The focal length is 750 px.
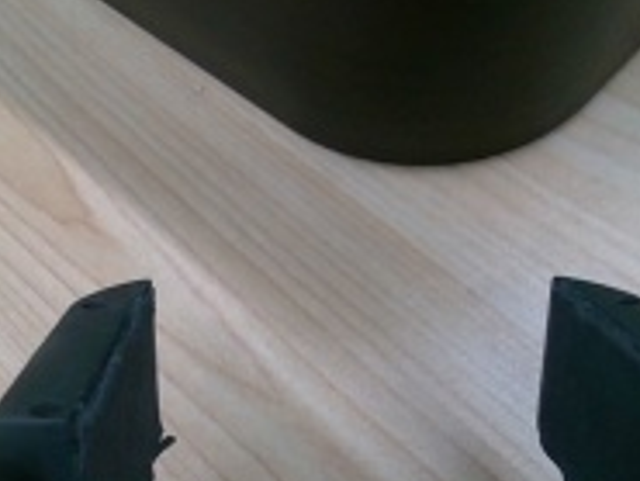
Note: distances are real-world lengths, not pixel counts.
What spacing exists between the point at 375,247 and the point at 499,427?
39mm

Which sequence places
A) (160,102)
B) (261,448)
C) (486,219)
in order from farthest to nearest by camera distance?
1. (160,102)
2. (486,219)
3. (261,448)

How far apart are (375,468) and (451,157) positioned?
0.06 metres

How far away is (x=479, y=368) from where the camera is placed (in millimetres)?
128

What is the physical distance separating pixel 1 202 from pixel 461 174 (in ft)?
0.30

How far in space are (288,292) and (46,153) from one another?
62 mm

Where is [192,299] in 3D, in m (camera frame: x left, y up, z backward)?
(0.024, -0.011, -0.137)

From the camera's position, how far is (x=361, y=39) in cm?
12.4

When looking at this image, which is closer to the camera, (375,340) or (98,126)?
(375,340)

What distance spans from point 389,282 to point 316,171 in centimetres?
2.9

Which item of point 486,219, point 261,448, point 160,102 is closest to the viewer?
point 261,448

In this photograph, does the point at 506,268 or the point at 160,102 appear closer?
the point at 506,268

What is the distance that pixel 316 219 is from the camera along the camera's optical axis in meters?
0.14

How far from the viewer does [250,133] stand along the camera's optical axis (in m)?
0.16

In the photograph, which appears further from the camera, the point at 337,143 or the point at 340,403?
the point at 337,143

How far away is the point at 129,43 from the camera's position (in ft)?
0.56

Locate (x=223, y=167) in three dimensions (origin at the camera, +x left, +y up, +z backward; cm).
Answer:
(2.0, 1.5, -15.3)

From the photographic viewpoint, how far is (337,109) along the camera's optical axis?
0.14 m

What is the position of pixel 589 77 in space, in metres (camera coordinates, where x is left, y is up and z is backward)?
(-0.050, 0.030, -0.145)

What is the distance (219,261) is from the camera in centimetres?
14.1

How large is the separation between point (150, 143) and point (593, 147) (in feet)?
0.29

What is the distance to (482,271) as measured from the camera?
137mm

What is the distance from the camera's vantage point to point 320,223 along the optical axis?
0.14m
